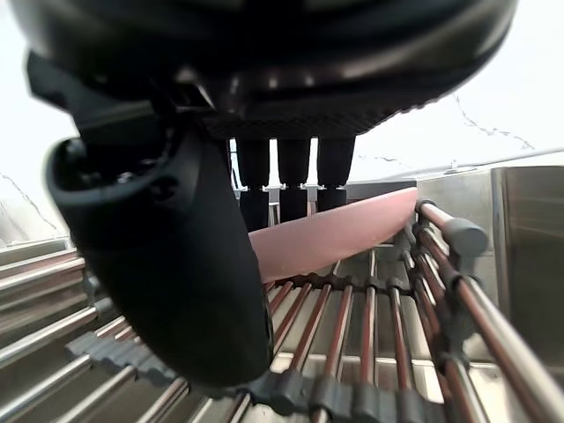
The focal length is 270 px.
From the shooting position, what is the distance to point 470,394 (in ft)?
0.246

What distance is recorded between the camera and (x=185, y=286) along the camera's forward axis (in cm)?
5.7

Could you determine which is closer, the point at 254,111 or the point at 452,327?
the point at 254,111

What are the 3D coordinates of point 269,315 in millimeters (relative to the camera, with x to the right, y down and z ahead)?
(-5, 32, 84)

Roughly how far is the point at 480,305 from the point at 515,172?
7.50 inches

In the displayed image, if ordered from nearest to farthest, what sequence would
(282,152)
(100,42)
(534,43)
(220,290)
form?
(100,42), (220,290), (282,152), (534,43)

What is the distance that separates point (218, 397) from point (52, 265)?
0.192m

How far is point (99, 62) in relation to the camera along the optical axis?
44 millimetres

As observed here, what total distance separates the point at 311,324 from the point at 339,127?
9.4cm

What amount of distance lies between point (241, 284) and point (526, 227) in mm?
215

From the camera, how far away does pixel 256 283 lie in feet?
0.240

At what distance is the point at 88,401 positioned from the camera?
0.134 m

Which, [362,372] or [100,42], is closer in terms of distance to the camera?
[100,42]

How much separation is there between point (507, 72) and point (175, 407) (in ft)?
1.634

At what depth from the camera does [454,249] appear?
8.7cm

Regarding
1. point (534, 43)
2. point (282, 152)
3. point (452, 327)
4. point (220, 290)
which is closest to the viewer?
point (220, 290)

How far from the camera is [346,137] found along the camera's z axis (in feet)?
0.362

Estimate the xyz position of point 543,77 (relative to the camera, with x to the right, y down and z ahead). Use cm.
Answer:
(33.4, -17.6, 33.6)

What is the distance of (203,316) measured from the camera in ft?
0.207

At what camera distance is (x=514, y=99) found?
35.0 cm

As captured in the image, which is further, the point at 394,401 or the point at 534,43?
the point at 534,43

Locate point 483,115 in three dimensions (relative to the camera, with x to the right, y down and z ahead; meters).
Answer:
(0.272, -0.135, 0.364)

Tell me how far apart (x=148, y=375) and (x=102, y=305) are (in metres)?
0.152
